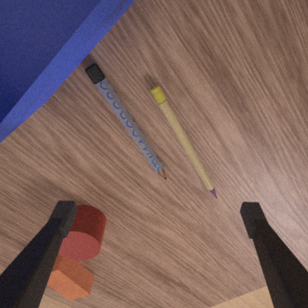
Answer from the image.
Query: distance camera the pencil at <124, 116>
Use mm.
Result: 193 millimeters, roughly.
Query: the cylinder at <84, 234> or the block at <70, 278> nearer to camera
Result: Looks like the cylinder.
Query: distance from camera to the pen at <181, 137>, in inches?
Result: That's 8.1 inches.
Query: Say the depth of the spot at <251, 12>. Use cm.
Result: It's roughly 15.9 centimeters from the lens.
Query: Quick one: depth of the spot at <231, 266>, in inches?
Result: Approximately 13.0 inches.
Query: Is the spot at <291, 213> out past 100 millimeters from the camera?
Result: Yes.
